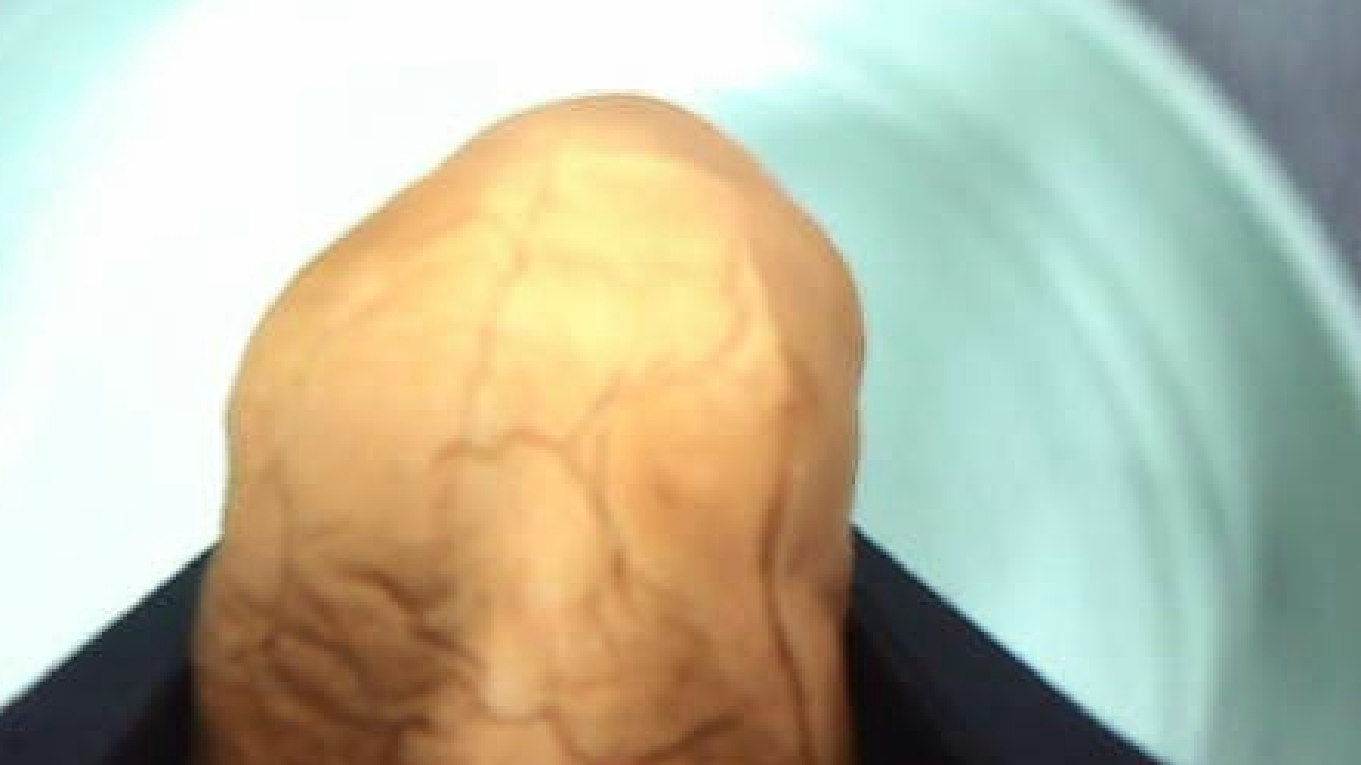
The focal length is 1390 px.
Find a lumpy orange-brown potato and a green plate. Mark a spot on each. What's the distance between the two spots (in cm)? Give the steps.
Lumpy orange-brown potato: pixel (520, 686), depth ~ 8.4 cm
Green plate: pixel (1146, 451), depth ~ 16.0 cm
Offset across the image ~ 7.1 cm
Depth offset = 16.0 - 8.4 = 7.6 cm
Straight-line distance = sqrt(offset across the image**2 + depth offset**2) = sqrt(7.1**2 + 7.6**2) = 10.4 cm
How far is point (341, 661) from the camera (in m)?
0.087
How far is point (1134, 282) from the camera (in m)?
0.160
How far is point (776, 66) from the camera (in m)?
0.179
